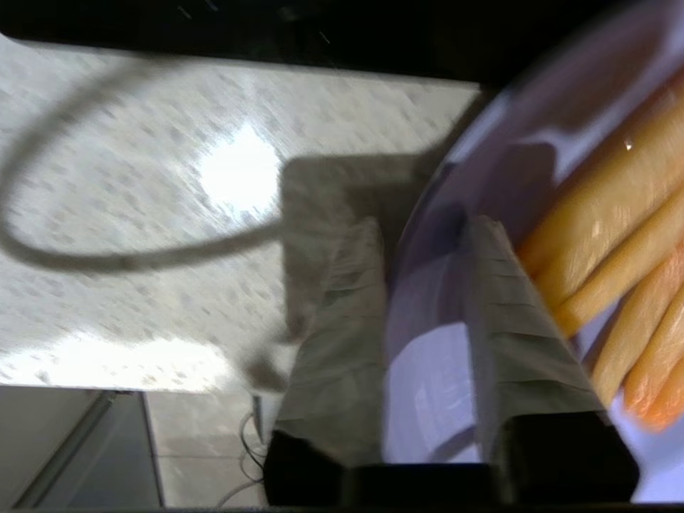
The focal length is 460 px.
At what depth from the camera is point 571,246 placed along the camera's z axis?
0.369 ft

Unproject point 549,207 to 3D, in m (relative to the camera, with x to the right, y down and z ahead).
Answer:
(0.056, -0.013, 0.121)

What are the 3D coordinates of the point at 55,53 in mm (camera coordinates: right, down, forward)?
(-65, -46, 111)

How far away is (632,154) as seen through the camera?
10.5cm

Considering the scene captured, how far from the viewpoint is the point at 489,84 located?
108mm

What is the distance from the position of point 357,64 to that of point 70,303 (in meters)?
0.105

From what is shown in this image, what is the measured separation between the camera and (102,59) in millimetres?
110

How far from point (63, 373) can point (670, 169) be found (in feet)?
0.592

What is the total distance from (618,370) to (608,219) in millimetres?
49

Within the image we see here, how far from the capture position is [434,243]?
12.0cm

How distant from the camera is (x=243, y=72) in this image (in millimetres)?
110

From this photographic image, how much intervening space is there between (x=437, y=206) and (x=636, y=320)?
0.215 feet

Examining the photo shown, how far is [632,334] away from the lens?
12.4cm

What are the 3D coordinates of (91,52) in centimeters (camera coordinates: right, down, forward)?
(-5.7, -4.6, 11.0)

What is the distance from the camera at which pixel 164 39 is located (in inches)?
4.19

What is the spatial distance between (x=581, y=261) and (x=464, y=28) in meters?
0.063

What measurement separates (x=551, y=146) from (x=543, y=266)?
1.18 inches

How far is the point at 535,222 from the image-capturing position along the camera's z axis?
12.3 cm
